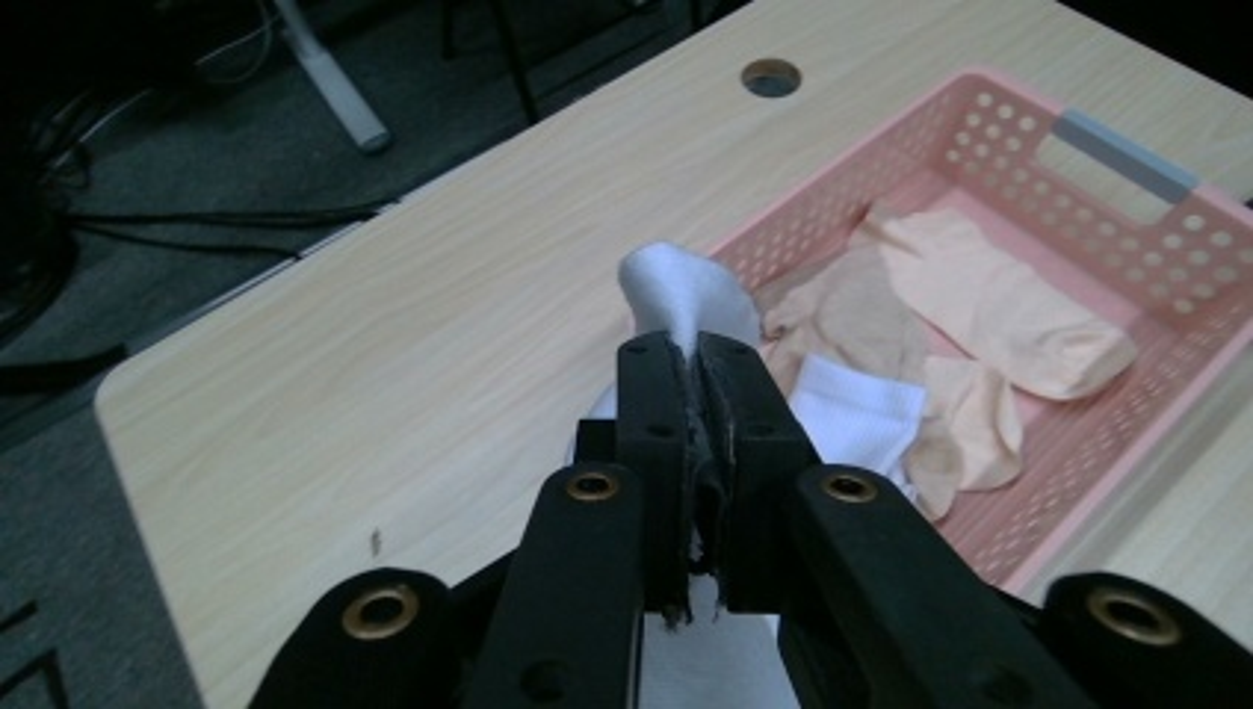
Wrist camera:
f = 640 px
Prompt: What is the distance between the camera and the basket at (1159,273) (inches)?
Response: 15.0

Prompt: Give the depth of the tan sock at (967,288) relative to the camera. I need it in inches.
Response: 16.4

Prompt: Whats the length of the tan sock at (967,288)
I need it in inches.
Response: 6.7

